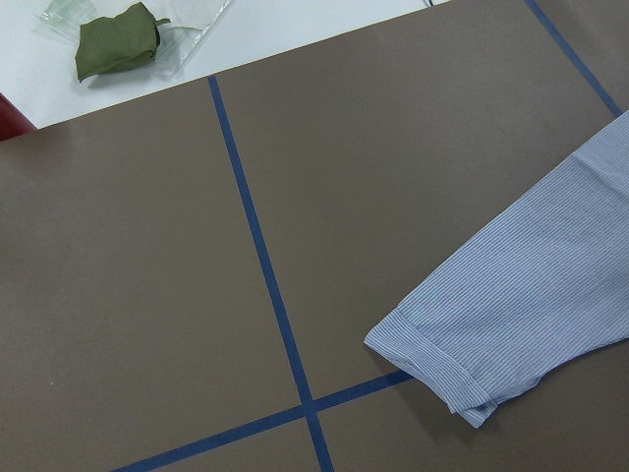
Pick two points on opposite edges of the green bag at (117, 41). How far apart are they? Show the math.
Actual span: about 12.9 cm
Opposite edges: (75, 58), (156, 27)
Span in the image = sqrt((156 - 75)^2 + (58 - 27)^2) = 87 px
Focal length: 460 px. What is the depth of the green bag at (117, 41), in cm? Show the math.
Depth = focal length * actual span / span in the image = 460 * 12.9 / 87 = 68.2 cm
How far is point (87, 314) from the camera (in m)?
0.44
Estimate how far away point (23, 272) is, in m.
0.47
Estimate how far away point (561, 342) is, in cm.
39.2
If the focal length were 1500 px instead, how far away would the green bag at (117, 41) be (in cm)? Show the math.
Depth = focal length * actual span / span in the image = 1500 * 12.9 / 87 = 222.4 cm
